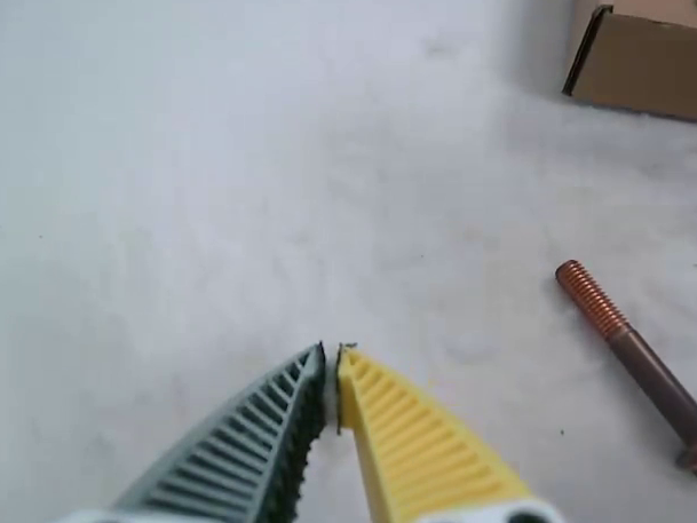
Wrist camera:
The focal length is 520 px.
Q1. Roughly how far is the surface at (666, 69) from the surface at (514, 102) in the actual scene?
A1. 0.054 metres

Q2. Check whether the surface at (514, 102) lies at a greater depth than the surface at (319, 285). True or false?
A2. true

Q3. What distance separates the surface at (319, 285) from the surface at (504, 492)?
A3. 0.109 metres

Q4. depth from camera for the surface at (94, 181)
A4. 0.214 metres

